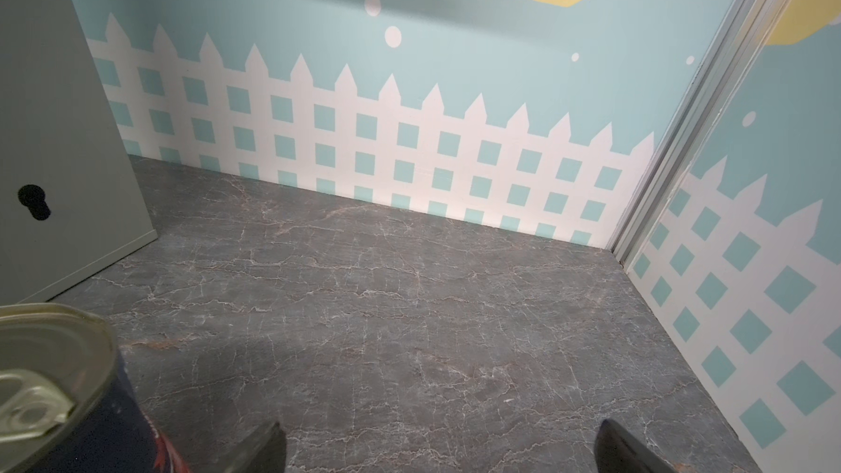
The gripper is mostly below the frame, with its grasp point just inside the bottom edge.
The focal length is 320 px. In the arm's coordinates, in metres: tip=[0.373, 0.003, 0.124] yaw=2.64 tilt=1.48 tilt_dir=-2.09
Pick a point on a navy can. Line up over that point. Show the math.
Navy can: pixel (69, 458)
Where the gripper would land: below the image
Offset right in the image ~ -0.110 m
Offset up in the image ~ 0.000 m
Image right, in the arm's axes = (cos(yaw), sin(yaw)) = (cos(2.64), sin(2.64)) = (-0.877, 0.481)
Image up, in the arm's axes = (-sin(yaw), cos(yaw)) = (-0.481, -0.877)
Move = offset right * image right + offset up * image up = -0.110 * (-0.877, 0.481) + 0.000 * (-0.481, -0.877) = (0.096, -0.053) m
New position = tip + move = (0.373, 0.003) + (0.096, -0.053) = (0.469, -0.050) m
Length of the move = sqrt(0.096**2 + (-0.053)**2) = 0.110 m
Lined up already (within 0.02 m)? 0.110 >= 0.02, so no
